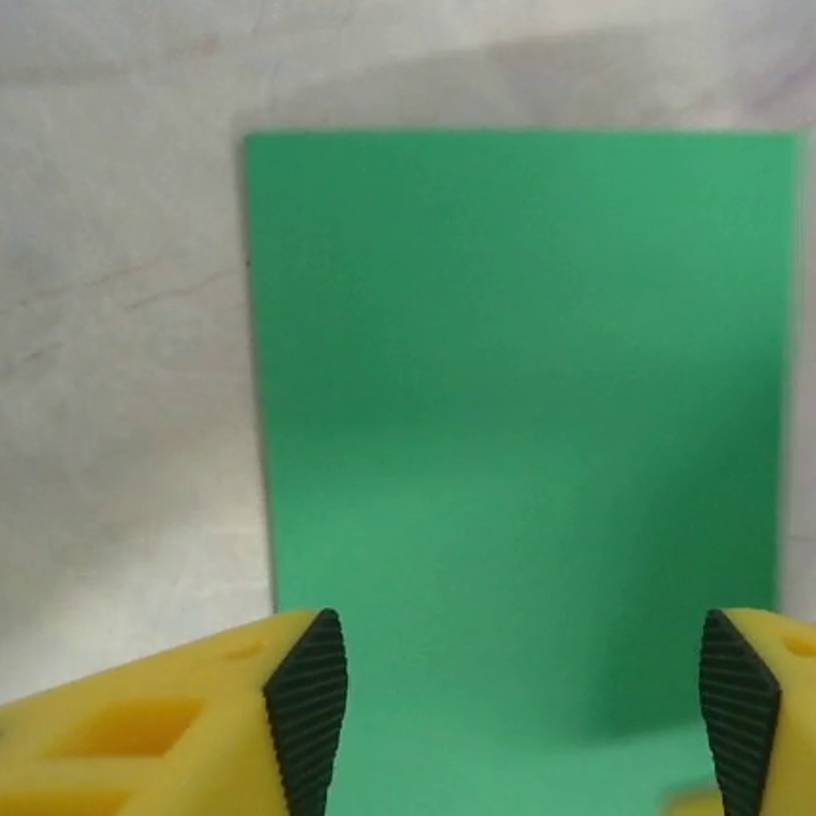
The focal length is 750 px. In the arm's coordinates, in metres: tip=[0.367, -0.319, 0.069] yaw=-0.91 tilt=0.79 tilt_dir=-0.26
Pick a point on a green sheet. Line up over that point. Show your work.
Green sheet: at (522, 331)
Spot straight below the gripper: (368, 576)
Gap right in the picture: about 0.023 m
Gap up in the picture: about 0.040 m
Picture right, in the arm's axes = (cos(yaw), sin(yaw)) = (cos(-0.91), sin(-0.91)) = (0.614, -0.790)
Picture up, in the arm's axes = (-sin(yaw), cos(yaw)) = (0.790, 0.614)
Move = gap right * picture right + gap up * picture up = 0.023 * (0.614, -0.790) + 0.040 * (0.790, 0.614) = (0.046, 0.006) m
New position = tip + move = (0.367, -0.319) + (0.046, 0.006) = (0.413, -0.313) m
Length of the move = sqrt(0.046^2 + 0.006^2) = 0.046 m
Lined up before the move (within 0.02 m)? 0.046 >= 0.02, so no
